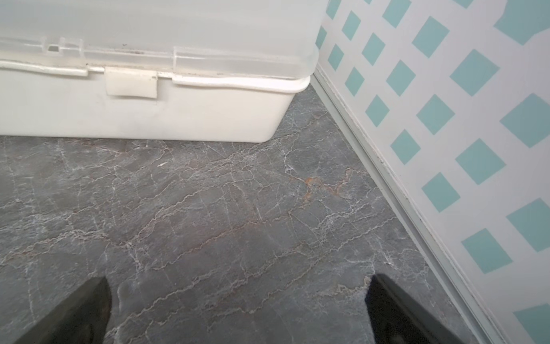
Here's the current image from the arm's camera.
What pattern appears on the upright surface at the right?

Teal diamonds on white

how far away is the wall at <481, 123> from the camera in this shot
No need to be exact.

267 millimeters

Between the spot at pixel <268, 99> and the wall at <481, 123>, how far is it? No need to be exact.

195 millimeters

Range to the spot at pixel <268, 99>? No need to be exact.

221 millimeters

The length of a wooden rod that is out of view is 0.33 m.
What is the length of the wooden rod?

0.33 m

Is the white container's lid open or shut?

Shut

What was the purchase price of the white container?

The photo cannot show that.

